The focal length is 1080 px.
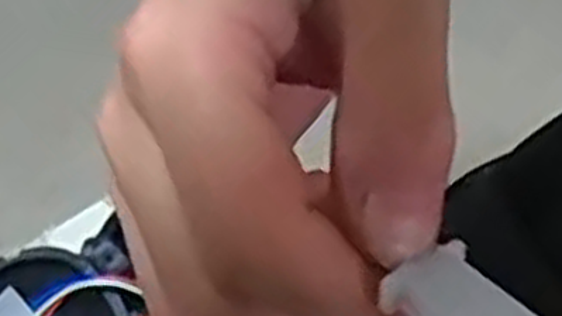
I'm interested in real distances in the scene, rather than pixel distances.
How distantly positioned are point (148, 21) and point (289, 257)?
43 mm

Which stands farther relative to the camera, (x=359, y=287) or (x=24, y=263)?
(x=24, y=263)

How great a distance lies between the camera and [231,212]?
6.26 inches

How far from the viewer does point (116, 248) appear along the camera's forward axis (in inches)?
25.11

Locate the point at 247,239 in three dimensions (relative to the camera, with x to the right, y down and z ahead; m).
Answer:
(-0.005, 0.012, 0.159)

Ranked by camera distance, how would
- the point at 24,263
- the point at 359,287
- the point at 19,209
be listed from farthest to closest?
the point at 19,209 → the point at 24,263 → the point at 359,287

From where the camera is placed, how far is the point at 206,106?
0.16 m

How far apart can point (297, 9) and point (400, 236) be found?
4.3 cm

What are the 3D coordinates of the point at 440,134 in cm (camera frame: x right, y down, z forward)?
(2.4, -0.4, 16.5)

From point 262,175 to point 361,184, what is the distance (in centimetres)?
1.5

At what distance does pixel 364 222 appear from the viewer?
0.16 metres

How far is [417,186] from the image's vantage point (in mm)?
163

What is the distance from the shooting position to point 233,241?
160 mm

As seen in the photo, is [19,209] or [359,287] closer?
[359,287]

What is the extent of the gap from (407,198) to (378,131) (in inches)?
0.43

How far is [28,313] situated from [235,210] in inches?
19.97

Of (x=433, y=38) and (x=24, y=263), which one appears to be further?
(x=24, y=263)

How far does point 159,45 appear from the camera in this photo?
0.17m

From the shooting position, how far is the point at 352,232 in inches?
6.30

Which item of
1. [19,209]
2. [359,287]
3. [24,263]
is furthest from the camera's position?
[19,209]

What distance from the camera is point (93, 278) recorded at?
0.62 metres

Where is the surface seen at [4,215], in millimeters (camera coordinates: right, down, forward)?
(-251, 52, 978)
